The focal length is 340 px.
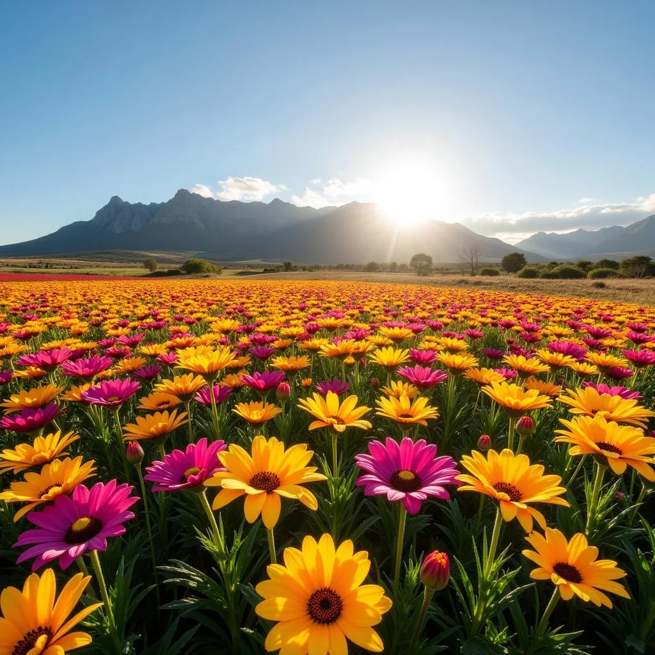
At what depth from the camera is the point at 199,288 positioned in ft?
48.8

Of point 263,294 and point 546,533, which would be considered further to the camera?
point 263,294

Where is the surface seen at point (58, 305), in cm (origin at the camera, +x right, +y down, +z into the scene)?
(-550, -45, 698)

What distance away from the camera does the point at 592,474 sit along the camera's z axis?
224 centimetres

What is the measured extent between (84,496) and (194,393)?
1127 mm

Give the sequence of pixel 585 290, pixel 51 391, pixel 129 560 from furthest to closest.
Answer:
pixel 585 290 > pixel 51 391 > pixel 129 560

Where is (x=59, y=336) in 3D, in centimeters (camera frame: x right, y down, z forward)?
(-411, 14, 525)

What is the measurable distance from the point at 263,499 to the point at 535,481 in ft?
3.12

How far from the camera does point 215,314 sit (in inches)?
299

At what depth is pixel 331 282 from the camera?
78.8ft

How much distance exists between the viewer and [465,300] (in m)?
9.82

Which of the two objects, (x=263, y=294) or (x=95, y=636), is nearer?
(x=95, y=636)

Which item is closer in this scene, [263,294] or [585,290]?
[263,294]

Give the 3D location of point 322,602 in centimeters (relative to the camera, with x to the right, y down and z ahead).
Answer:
(-1, 72, 89)

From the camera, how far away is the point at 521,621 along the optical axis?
126 cm

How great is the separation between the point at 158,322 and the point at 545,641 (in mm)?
5172

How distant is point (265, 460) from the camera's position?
123cm

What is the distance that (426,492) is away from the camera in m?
1.12

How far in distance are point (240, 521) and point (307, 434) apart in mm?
950

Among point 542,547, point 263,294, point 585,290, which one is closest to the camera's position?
point 542,547

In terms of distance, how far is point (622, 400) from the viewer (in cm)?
175

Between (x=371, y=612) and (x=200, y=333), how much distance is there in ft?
17.0

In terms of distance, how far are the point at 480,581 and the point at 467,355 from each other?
7.29ft
